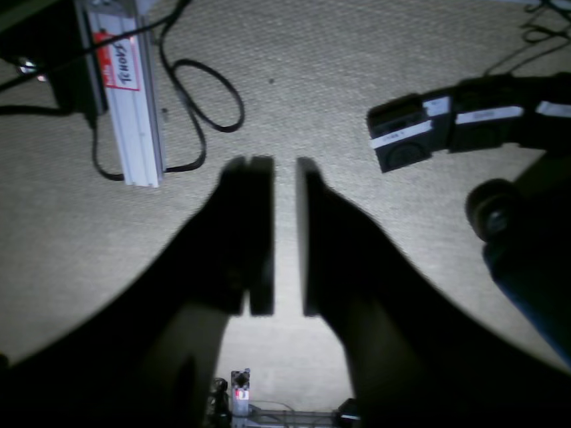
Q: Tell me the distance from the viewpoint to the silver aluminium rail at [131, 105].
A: About 22.8 inches.
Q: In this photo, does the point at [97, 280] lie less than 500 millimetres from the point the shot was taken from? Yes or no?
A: No.
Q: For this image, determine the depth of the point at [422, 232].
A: About 33.5 inches.
